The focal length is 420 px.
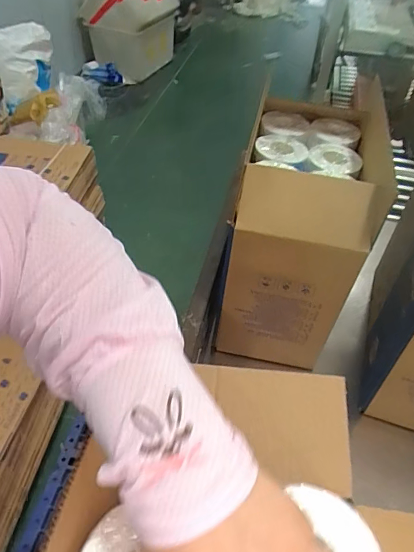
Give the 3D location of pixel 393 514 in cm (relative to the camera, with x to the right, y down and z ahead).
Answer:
(16.0, 20.4, 35.6)

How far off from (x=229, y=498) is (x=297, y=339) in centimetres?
59.6

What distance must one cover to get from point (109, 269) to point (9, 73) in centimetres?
234.1

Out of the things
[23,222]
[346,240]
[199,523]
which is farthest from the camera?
[346,240]

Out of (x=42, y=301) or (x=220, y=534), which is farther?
(x=42, y=301)

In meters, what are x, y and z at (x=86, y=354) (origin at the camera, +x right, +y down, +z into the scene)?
(-0.065, 0.042, 0.228)

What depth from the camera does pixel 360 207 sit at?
59.1cm

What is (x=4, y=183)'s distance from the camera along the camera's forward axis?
0.849ft

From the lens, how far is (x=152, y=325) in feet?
0.775

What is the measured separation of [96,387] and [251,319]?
56.5 centimetres

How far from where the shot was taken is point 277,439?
0.386 m

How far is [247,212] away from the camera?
61.6 centimetres

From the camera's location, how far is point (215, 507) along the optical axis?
20.4 cm

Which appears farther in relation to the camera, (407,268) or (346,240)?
(407,268)

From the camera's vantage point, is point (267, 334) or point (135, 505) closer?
point (135, 505)

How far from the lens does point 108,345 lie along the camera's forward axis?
0.228 metres

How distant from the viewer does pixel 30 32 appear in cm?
207.6

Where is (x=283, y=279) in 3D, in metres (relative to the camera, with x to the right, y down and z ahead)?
(0.124, 0.005, 0.674)

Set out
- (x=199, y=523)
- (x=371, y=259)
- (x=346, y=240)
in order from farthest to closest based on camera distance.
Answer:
(x=371, y=259) > (x=346, y=240) > (x=199, y=523)

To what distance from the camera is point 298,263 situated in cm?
64.6

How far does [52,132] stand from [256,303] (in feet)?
5.923

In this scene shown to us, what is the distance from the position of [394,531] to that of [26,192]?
0.389 m

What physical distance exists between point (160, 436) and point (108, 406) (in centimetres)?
3.2
